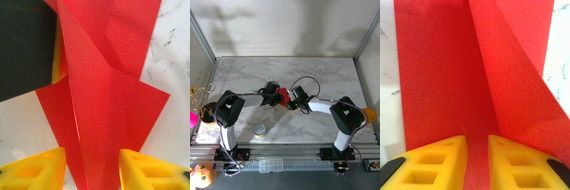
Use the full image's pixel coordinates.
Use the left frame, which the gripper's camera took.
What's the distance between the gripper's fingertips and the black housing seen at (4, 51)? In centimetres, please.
7.2
